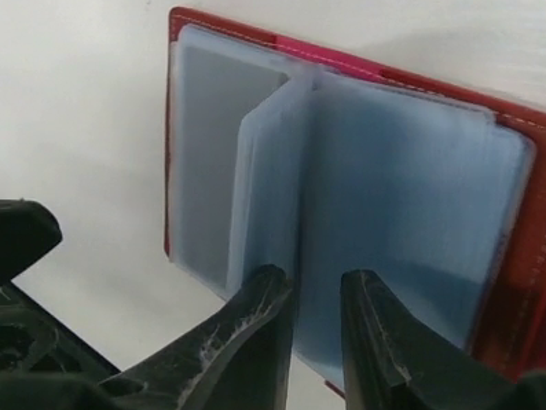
Estimate the distance from the camera to point (328, 81). Measure in centimeters. 16.8
I'd like the distance from the camera to point (92, 127). Measure in centimeters. 30.7
Which is nearer to us in this shot, point (414, 190) or point (26, 128)? point (414, 190)
If I drew a straight line from point (92, 127) to point (427, 77), how long would it be, in centimeters? 20.3
